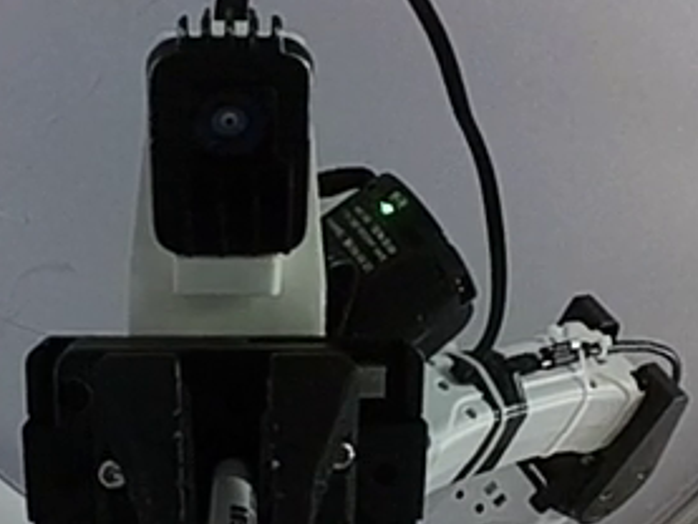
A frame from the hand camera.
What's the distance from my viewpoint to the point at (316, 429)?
Around 0.174 meters.
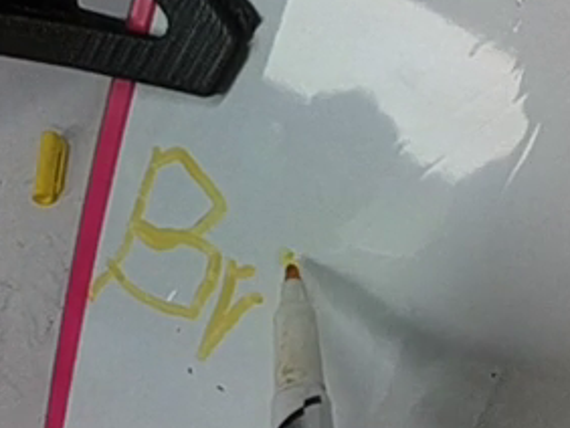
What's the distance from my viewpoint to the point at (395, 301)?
Around 0.138 meters.
